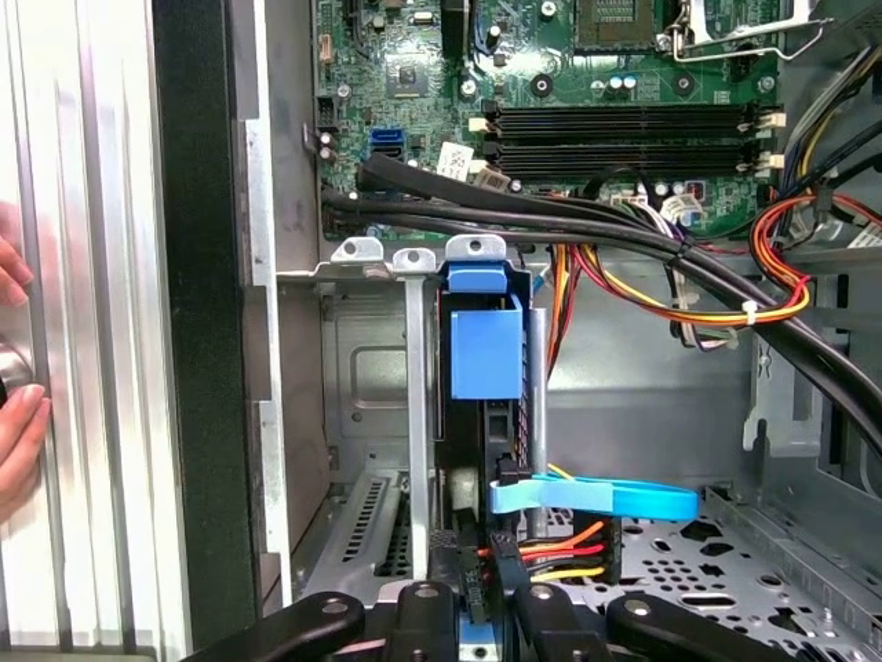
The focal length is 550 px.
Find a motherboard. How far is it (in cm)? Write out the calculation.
Position in the image: (546, 97)
Edge pixels: (318, 81), (768, 125)
Span in the image = √((768 - 318)² + (125 - 81)²) = 452 px
Real span ≈ 23.4 cm
Depth = focal length · real span / span in the image = 550 · 23.4 / 452 = 28.5 cm
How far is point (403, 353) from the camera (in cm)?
31.8
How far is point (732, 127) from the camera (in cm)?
28.2
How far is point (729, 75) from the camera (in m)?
0.284
